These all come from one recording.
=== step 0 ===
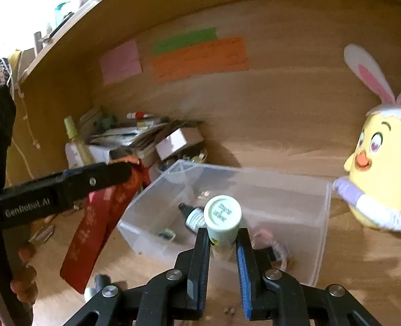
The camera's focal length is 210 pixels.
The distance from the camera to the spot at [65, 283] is 25.7cm.
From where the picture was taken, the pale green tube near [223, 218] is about 8.7cm away.
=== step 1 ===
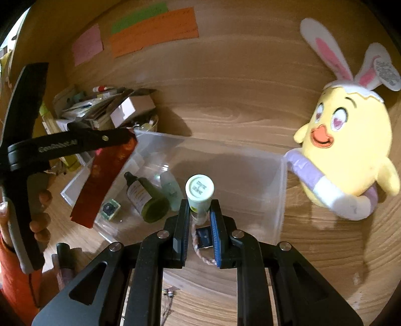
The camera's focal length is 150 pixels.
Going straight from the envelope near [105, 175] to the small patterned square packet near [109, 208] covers 8.4cm.
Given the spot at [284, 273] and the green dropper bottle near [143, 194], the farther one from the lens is the green dropper bottle near [143, 194].
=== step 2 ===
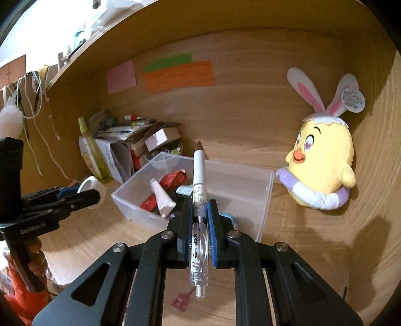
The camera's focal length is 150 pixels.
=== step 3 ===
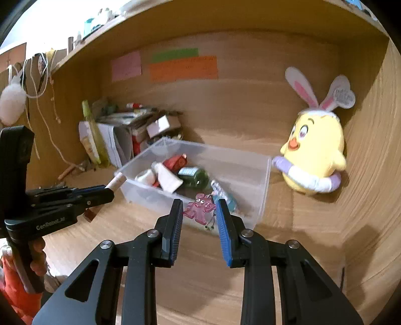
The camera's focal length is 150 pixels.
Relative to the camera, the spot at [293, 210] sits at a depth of 25.3cm.
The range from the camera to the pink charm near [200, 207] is 12.4cm.
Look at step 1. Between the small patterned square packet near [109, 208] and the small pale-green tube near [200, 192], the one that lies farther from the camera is the small patterned square packet.
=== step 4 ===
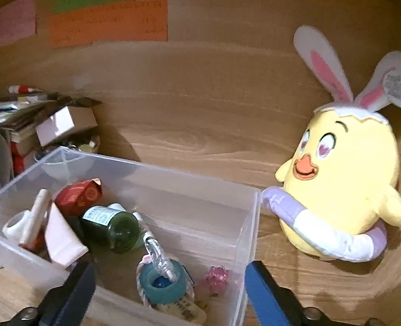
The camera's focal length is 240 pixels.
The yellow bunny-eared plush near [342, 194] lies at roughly 19.9cm from the camera.
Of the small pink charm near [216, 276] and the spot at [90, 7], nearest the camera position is the small pink charm near [216, 276].
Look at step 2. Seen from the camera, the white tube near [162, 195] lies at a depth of 26.3cm.
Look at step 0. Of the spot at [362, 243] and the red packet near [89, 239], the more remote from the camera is the spot at [362, 243].
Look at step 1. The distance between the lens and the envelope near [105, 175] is 15.1cm.
